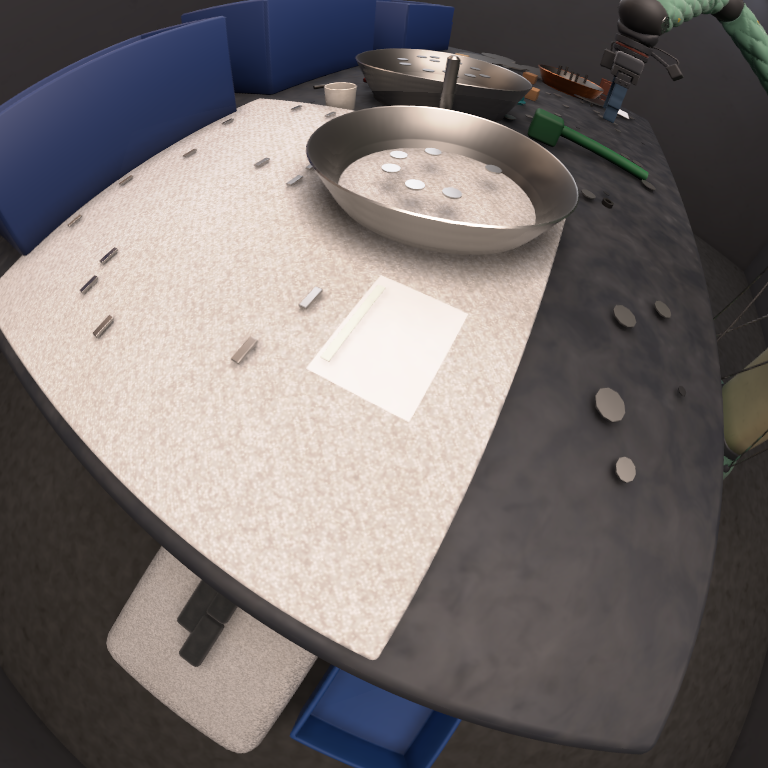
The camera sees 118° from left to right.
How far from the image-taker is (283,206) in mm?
377

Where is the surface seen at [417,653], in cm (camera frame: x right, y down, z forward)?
(2.1, 16.9, 19.1)

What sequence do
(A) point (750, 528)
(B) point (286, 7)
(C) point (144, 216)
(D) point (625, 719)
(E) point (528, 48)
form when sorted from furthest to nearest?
(E) point (528, 48) > (A) point (750, 528) > (B) point (286, 7) > (C) point (144, 216) > (D) point (625, 719)

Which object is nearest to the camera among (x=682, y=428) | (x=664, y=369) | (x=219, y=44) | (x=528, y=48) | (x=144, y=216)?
(x=682, y=428)

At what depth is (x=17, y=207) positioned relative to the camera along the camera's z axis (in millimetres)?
286

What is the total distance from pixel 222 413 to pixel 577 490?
0.271m

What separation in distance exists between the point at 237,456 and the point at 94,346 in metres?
0.191

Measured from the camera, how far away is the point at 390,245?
350 mm

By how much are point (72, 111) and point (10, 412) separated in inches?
53.53

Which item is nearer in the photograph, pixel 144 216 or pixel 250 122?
pixel 144 216

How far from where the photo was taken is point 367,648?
18.2 cm

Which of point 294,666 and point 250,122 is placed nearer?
point 250,122

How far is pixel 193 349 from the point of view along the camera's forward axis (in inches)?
10.86

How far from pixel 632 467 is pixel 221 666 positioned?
77.6 centimetres

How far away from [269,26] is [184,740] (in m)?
1.711

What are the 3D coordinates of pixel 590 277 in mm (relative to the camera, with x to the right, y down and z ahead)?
(240, -124, 375)

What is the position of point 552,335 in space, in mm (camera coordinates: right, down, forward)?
(158, -46, 324)

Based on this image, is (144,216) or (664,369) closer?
(664,369)

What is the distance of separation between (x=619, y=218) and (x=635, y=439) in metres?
0.389

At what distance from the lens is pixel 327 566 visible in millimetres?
206

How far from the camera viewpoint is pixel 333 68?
733 mm

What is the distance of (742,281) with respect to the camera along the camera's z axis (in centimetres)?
178.5

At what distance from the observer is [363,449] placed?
0.807 ft
